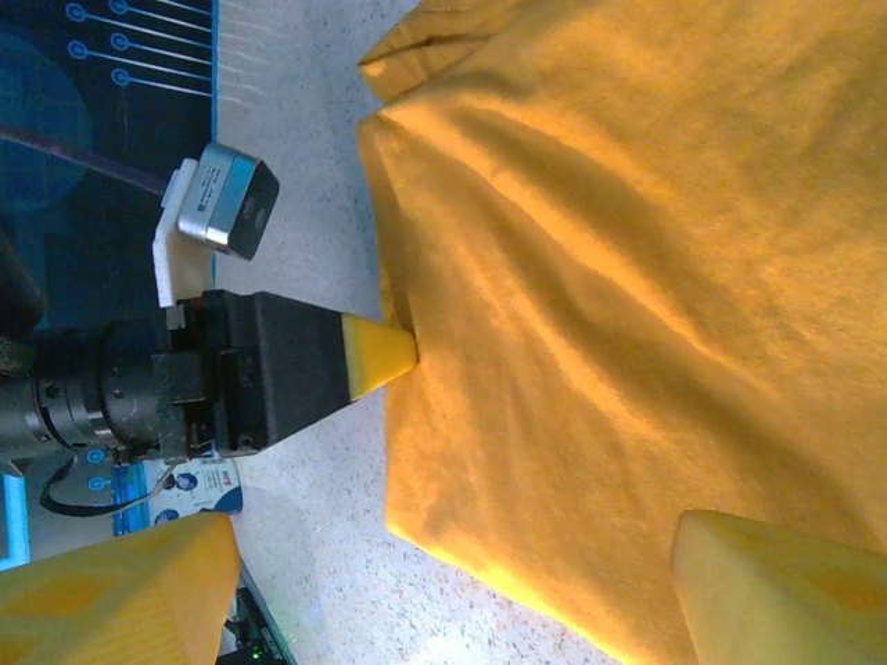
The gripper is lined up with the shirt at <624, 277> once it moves 5.0 cm to the right and 1.8 cm up.
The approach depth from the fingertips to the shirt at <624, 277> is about 8.2 cm.
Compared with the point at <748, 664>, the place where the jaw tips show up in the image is higher.
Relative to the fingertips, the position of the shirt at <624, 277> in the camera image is higher.
